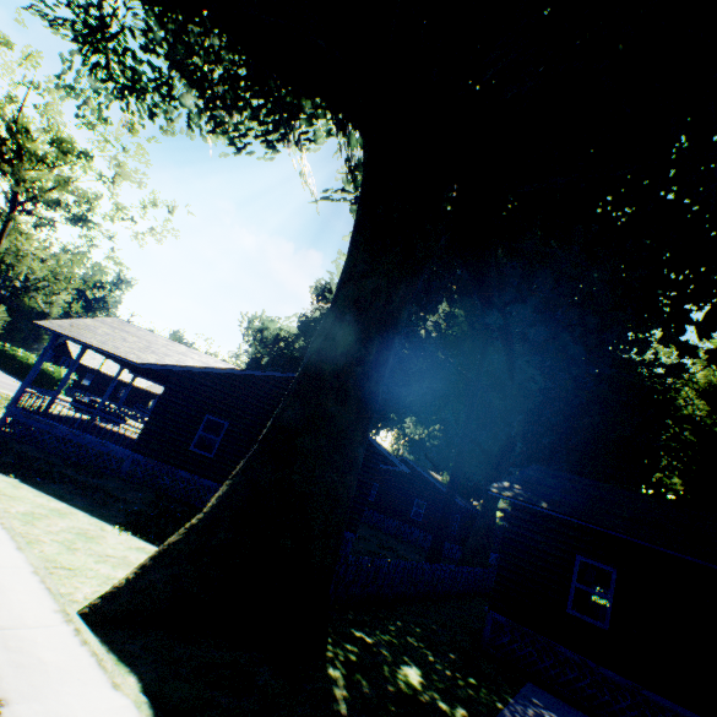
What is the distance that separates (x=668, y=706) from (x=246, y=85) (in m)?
28.5

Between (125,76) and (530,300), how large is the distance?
967 inches

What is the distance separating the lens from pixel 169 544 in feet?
22.6

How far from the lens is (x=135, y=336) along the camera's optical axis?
66.1 feet

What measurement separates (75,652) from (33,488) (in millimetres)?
7901

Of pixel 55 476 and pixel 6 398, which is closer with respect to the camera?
pixel 55 476

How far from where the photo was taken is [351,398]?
28.7ft

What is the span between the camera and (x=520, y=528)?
42.3ft

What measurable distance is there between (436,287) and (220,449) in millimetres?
12745

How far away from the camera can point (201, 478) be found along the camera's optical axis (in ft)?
54.6

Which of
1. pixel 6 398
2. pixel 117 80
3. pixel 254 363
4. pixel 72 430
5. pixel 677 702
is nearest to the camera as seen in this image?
pixel 677 702

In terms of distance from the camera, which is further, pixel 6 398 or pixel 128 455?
pixel 6 398

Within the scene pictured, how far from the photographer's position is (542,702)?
31.4ft

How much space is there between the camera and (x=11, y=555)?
6785 mm

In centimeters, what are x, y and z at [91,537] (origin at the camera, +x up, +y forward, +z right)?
(-409, 910, -609)

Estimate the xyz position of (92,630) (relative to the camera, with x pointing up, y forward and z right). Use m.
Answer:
(-3.94, 5.79, -3.84)

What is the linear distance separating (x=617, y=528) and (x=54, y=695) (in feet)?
40.1

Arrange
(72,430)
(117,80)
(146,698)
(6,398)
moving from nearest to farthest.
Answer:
(146,698)
(72,430)
(117,80)
(6,398)

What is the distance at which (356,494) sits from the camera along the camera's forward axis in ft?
58.6

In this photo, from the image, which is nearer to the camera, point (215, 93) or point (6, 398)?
point (215, 93)

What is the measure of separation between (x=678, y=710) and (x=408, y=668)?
6910mm

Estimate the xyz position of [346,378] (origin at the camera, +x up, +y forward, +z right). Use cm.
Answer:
(-44, 882, -26)

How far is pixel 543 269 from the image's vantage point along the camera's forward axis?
15.6 metres
